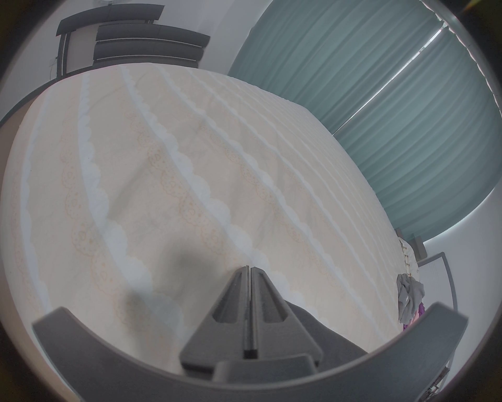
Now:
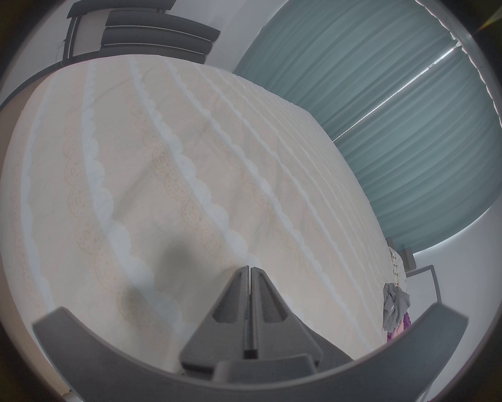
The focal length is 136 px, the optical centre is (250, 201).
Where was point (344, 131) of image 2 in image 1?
[343, 124]
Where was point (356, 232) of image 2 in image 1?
[365, 223]
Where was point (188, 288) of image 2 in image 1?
[189, 288]
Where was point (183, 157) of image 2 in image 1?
[179, 154]
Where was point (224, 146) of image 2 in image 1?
[221, 142]
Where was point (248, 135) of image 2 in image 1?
[245, 130]
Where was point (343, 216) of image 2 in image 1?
[350, 208]
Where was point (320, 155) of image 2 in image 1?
[321, 148]
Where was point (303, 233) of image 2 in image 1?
[310, 226]
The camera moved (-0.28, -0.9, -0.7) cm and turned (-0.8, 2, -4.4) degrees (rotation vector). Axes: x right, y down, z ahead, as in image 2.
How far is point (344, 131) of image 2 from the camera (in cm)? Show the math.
Match in image 1: (343, 124)
Lens distortion: too large to triangulate
Estimated depth: about 110.6 cm
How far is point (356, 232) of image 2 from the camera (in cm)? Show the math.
Match in image 1: (365, 223)
Lens distortion: too large to triangulate
Estimated depth: about 34.6 cm
